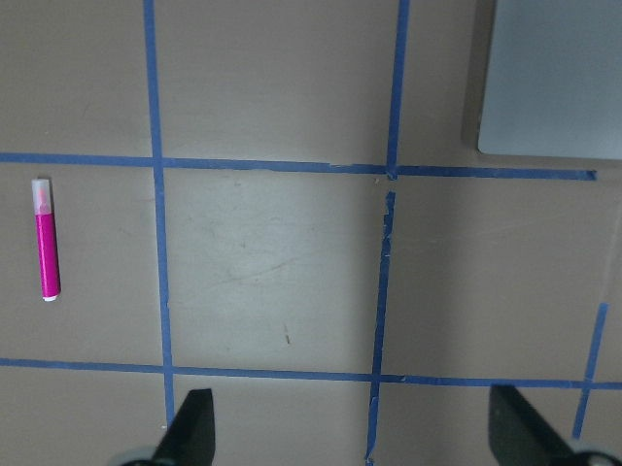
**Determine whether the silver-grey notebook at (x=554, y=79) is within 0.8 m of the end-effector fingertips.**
yes

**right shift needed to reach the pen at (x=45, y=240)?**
no

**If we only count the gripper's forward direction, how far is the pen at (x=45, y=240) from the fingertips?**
0.314 m

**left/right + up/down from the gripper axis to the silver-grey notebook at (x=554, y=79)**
right by 0.213 m; up by 0.175 m

